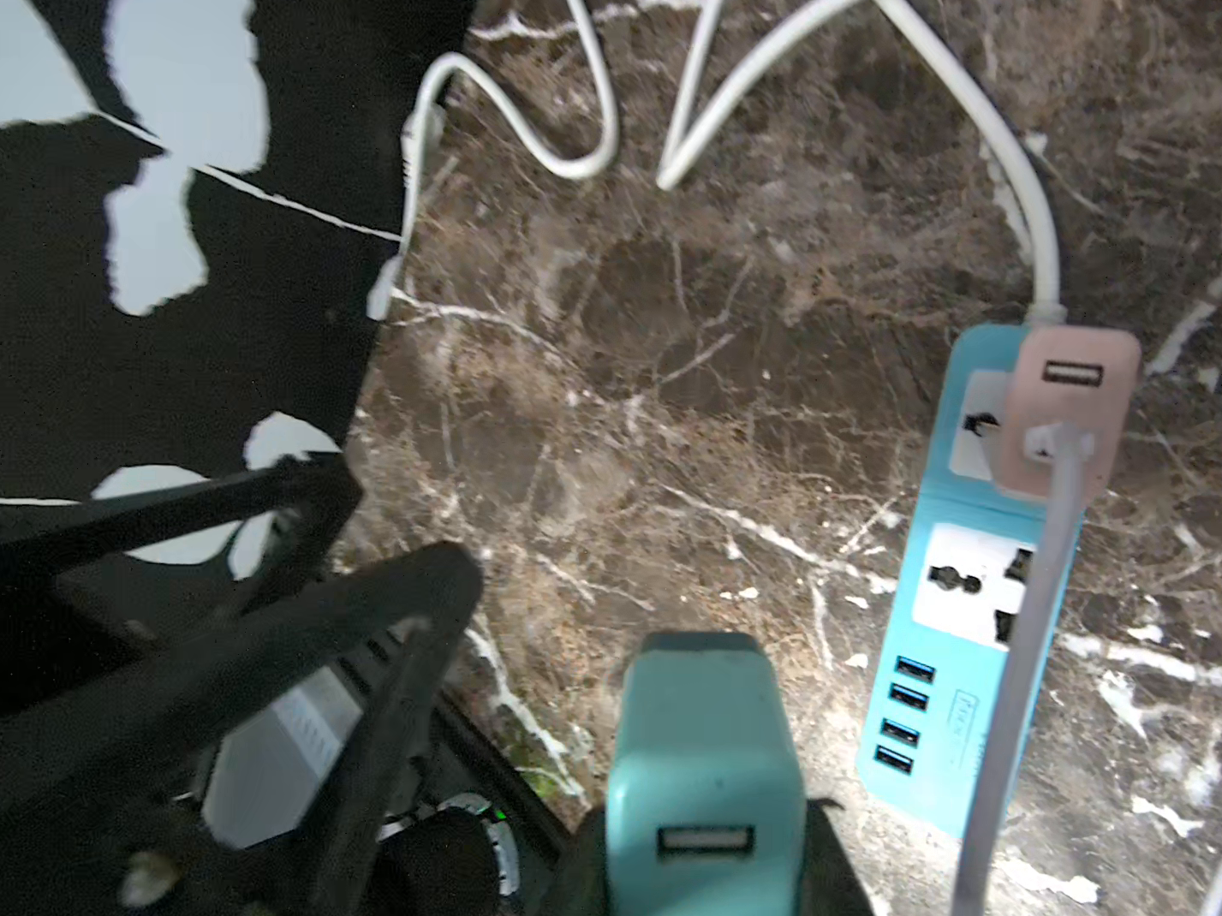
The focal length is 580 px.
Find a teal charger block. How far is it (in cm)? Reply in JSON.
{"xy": [706, 797], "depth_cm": 7.1}
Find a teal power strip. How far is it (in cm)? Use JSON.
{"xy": [974, 529], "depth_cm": 19.2}
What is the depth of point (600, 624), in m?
0.303
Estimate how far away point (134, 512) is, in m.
0.129
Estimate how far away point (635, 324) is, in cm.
29.8
